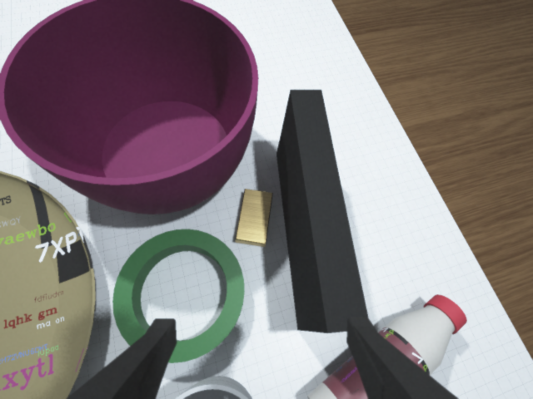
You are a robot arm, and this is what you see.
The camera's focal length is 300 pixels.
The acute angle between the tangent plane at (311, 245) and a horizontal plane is 88°.
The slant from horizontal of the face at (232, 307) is 0°.
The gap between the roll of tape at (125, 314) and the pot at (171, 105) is 16 mm.
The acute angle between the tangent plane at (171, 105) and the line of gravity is 88°.
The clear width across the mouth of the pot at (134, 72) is 170 mm.
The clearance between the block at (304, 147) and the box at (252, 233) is 10 mm.
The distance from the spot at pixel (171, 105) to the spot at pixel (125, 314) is 221 mm.
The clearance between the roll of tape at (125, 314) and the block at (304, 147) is 44 mm.
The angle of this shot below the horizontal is 67°.
